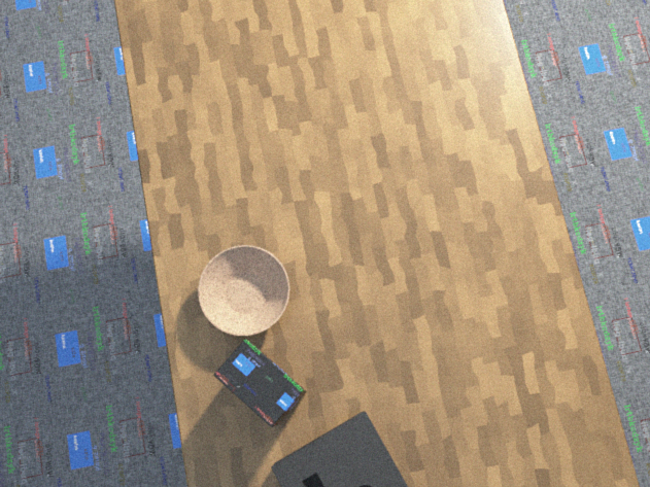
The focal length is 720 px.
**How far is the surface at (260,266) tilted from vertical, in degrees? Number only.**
48

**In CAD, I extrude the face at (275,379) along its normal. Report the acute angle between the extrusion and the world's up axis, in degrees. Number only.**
0

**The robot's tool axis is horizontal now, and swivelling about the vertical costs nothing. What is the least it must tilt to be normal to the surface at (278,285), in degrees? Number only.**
46

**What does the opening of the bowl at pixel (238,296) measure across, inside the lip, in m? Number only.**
0.108

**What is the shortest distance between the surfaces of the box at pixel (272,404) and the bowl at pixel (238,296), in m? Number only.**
0.012

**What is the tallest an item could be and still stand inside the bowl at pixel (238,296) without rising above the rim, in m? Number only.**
0.028

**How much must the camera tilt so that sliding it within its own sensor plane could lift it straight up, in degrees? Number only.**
77

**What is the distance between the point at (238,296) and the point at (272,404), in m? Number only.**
0.180

